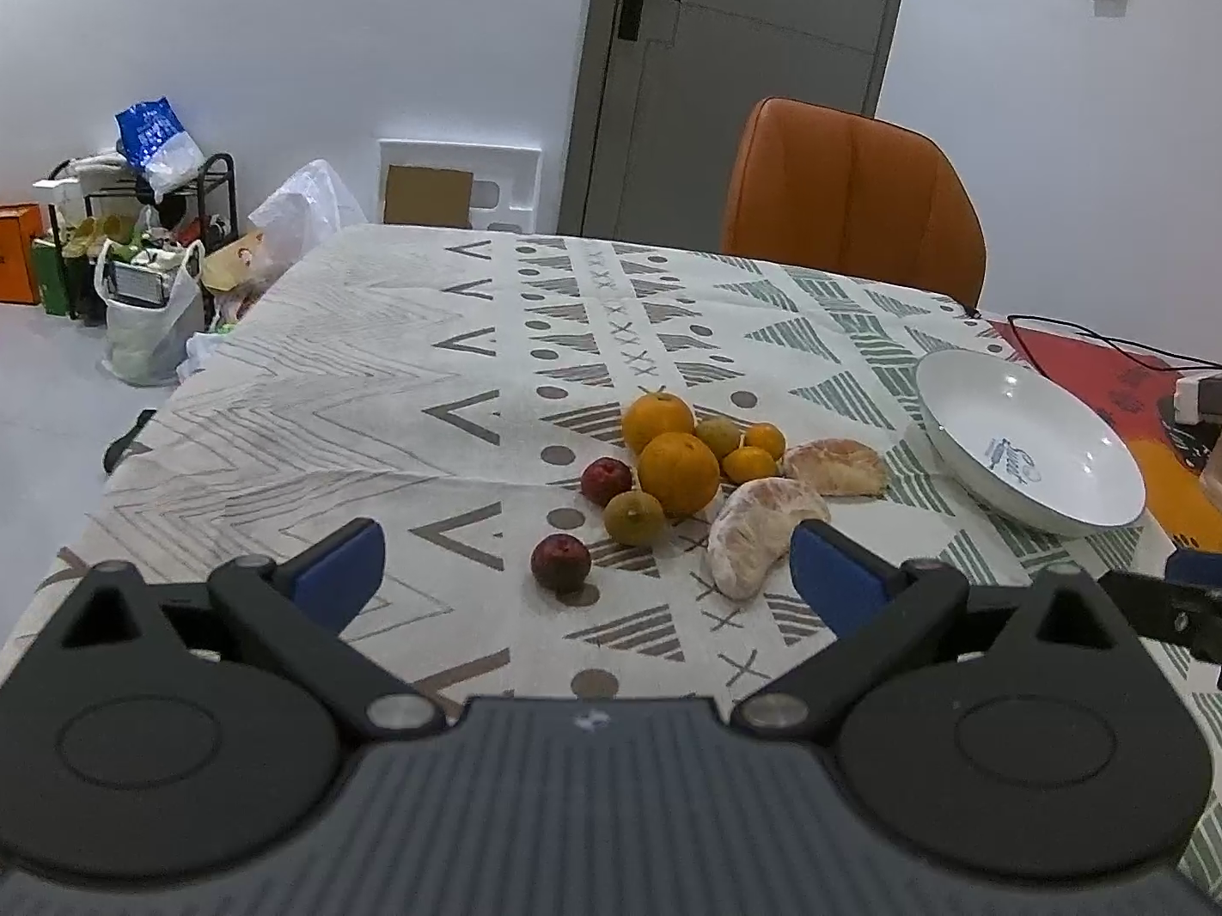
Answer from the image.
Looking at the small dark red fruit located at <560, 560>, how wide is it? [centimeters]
About 2.5 centimeters.
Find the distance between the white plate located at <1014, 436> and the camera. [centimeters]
About 42.7 centimeters.
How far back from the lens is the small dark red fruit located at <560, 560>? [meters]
About 0.266 meters.
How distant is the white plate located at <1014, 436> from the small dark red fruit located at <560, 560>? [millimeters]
About 386 millimeters.
